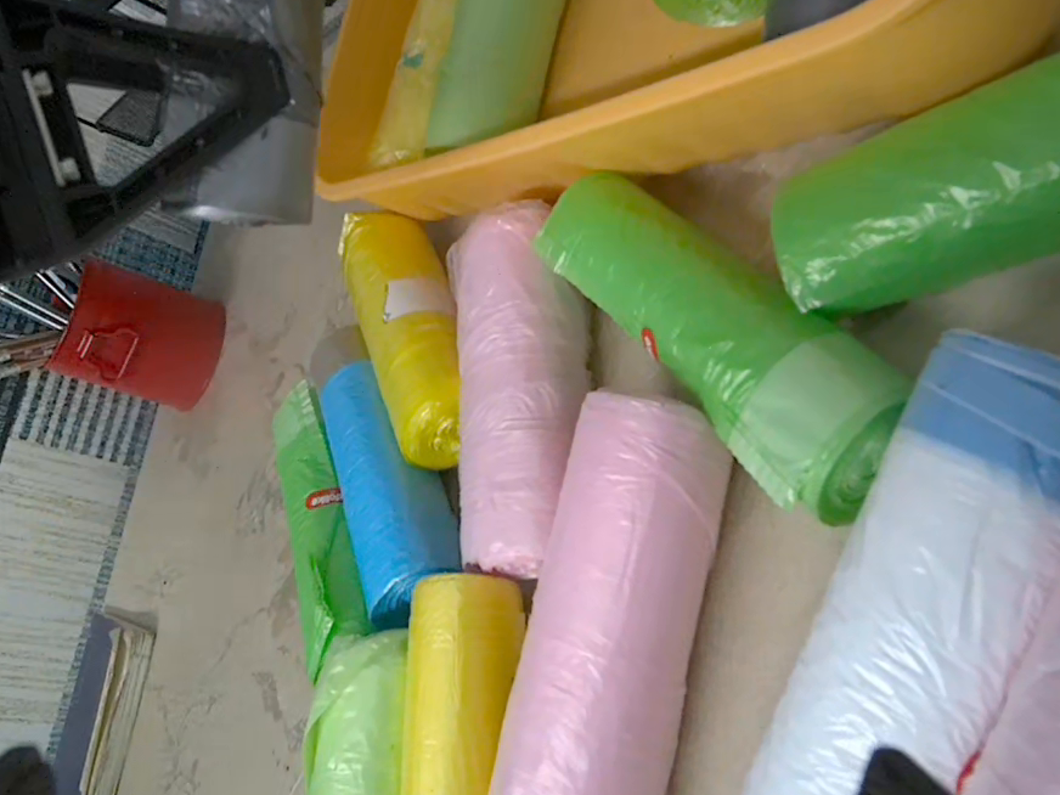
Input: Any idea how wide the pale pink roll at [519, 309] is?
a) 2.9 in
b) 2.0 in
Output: b
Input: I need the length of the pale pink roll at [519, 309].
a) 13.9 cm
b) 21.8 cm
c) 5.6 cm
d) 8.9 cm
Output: a
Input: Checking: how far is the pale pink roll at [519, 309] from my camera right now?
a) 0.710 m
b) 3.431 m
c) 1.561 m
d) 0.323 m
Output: d
